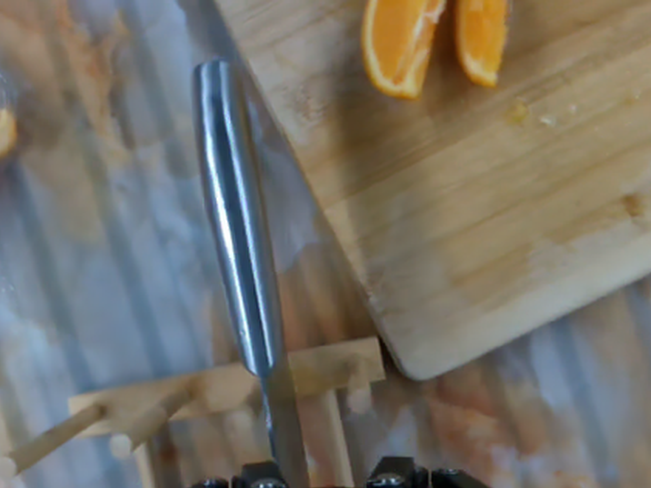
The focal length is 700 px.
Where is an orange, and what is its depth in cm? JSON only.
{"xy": [395, 53], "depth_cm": 30.9}
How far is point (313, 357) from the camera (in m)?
0.349
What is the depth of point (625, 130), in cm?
33.3
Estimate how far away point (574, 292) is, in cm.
33.6
